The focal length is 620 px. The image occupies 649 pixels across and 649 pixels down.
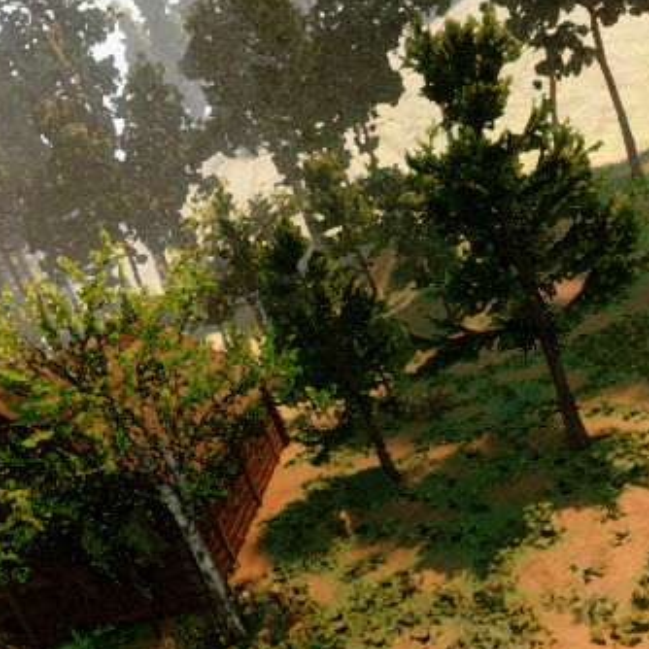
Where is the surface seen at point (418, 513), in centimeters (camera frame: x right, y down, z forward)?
(275, 560, 1764)

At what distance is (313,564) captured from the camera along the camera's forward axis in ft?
56.9

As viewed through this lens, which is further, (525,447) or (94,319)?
(525,447)

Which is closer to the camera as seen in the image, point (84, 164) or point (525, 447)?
point (525, 447)

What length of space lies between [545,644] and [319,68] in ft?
208

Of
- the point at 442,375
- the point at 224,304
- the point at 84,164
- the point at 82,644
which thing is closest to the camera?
the point at 82,644

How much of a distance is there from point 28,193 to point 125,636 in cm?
6908

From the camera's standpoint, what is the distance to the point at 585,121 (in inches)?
2751

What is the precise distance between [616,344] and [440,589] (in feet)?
51.1

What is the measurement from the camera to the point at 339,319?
759 inches

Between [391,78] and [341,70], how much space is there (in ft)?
17.1

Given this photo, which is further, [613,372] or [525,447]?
[613,372]

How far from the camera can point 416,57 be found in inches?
627

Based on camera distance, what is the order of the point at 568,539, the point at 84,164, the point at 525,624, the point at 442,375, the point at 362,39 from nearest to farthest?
the point at 525,624 → the point at 568,539 → the point at 442,375 → the point at 362,39 → the point at 84,164

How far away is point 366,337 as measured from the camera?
26011mm

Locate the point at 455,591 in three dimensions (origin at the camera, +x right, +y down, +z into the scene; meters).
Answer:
(3.06, 6.27, 13.87)

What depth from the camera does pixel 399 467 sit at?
20805 mm

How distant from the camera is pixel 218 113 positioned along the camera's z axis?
74754mm

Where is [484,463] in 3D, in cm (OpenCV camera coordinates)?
(480, 423, 1826)

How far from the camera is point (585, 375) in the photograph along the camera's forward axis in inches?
934

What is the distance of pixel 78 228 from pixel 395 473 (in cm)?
6295

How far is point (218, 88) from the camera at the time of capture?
72.7 m

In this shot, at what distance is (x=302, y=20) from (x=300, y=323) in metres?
59.1
